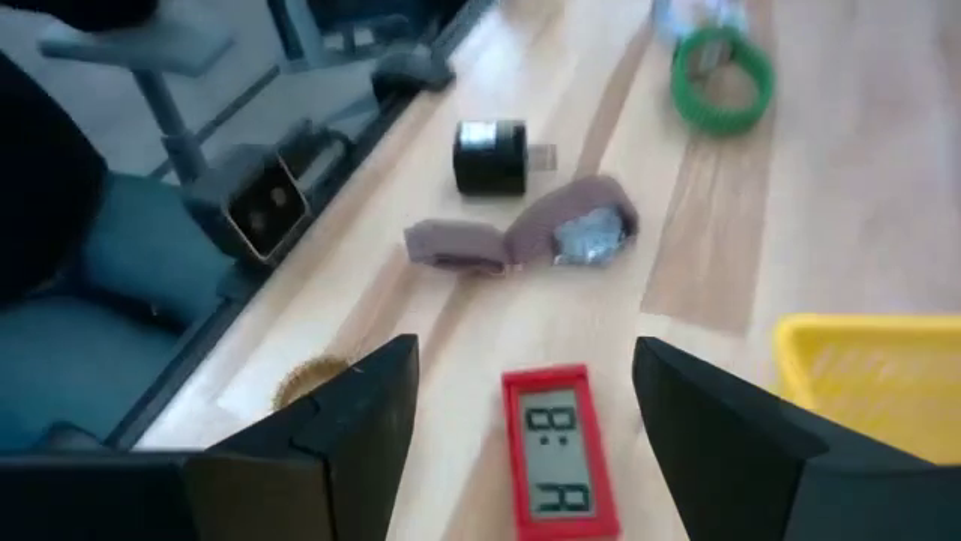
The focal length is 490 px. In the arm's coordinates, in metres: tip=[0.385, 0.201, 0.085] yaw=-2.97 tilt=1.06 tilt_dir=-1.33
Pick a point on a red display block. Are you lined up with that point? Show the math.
Red display block: at (548, 448)
Going straight down, the gripper lands at: (538, 474)
Error right in the picture ≈ 0.005 m
Error up in the picture ≈ 0.009 m
Picture right, in the arm's axes = (cos(yaw), sin(yaw)) = (cos(-2.97), sin(-2.97)) = (-0.985, -0.171)
Picture up, in the arm's axes = (-sin(yaw), cos(yaw)) = (0.171, -0.985)
Move = error right · picture right + error up · picture up = 0.005 · (-0.985, -0.171) + 0.009 · (0.171, -0.985) = (-0.003, -0.010) m
Goal = tip + move = (0.385, 0.201) + (-0.003, -0.010) = (0.382, 0.191) m
Distance to move = √((-0.003)² + (-0.010)²) = 0.010 m
Lined up (within 0.02 m)? 0.010 < 0.02, so yes
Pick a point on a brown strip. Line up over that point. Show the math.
Brown strip: at (517, 238)
Going straight down, the gripper lands at: (538, 474)
Error right in the picture ≈ -0.003 m
Error up in the picture ≈ 0.111 m
Picture right, in the arm's axes = (cos(yaw), sin(yaw)) = (cos(-2.97), sin(-2.97)) = (-0.985, -0.171)
Picture up, in the arm's axes = (-sin(yaw), cos(yaw)) = (0.171, -0.985)
Move = error right · picture right + error up · picture up = -0.003 · (-0.985, -0.171) + 0.111 · (0.171, -0.985) = (0.022, -0.109) m
Goal = tip + move = (0.385, 0.201) + (0.022, -0.109) = (0.407, 0.092) m
Distance to move = √(0.022² + (-0.109)²) = 0.111 m
Lined up to begin with (within 0.02 m)? 0.111 ≥ 0.02, so no
